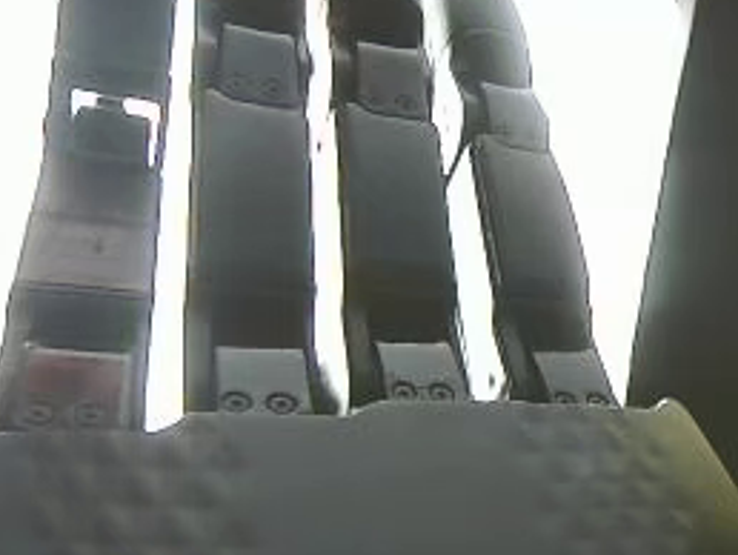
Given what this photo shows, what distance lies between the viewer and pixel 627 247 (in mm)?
594

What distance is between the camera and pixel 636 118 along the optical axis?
22.87 inches

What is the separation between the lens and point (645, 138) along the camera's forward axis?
58.5 cm

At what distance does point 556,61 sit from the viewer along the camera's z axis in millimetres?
557

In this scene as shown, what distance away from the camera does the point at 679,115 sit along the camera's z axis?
598mm

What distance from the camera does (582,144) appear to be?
0.57 metres
